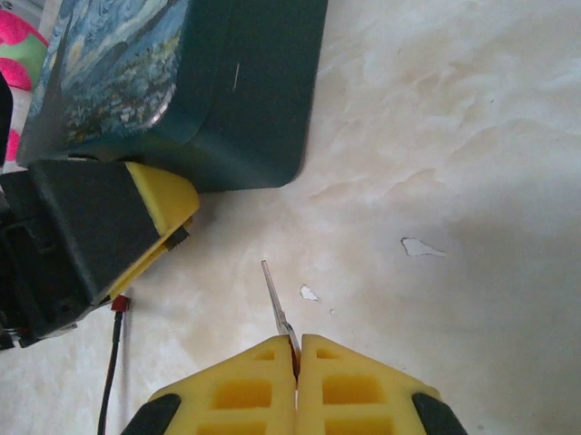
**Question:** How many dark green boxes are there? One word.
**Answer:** One

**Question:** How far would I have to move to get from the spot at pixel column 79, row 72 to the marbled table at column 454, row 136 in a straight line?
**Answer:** 18.2cm

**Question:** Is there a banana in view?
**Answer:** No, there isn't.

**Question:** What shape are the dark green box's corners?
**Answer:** Rounded

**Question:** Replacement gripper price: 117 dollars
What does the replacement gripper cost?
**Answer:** The replacement gripper costs 117 dollars.

